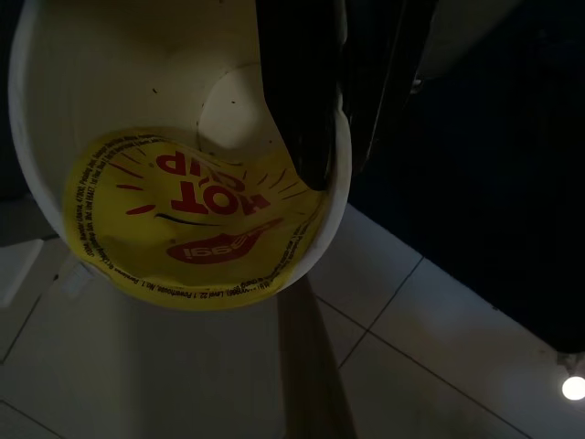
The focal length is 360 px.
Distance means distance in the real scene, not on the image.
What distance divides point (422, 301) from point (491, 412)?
10.88 inches

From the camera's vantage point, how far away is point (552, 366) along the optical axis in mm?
701

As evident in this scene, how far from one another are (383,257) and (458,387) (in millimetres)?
310

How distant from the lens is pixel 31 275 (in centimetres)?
66.2

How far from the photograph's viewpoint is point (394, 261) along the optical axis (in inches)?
27.38

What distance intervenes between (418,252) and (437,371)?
24.9cm

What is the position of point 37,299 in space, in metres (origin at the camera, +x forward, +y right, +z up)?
(0.744, -0.525, -0.152)

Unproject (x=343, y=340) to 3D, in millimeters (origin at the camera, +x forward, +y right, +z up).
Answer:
(728, 102, -230)

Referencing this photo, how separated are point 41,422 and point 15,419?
0.053 meters

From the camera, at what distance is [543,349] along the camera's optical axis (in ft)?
2.287

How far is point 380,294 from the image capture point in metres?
0.708

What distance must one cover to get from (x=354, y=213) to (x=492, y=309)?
0.325 m

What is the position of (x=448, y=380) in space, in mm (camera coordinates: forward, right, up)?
(725, 313, -312)

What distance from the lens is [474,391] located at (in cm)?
72.4

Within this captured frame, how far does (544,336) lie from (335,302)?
406 millimetres

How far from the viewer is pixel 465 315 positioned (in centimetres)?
70.1

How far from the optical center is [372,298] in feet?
2.332

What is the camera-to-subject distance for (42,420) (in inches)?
31.62
